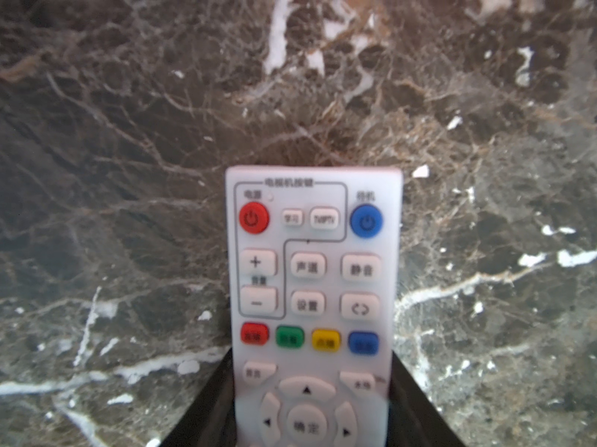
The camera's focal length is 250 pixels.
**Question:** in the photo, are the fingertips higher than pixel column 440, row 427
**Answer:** Yes.

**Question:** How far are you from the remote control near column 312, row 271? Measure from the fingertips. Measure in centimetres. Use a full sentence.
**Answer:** The gap between the jaw tips and the remote control near column 312, row 271 is about 4.3 centimetres.

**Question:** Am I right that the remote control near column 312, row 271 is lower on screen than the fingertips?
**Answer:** No.

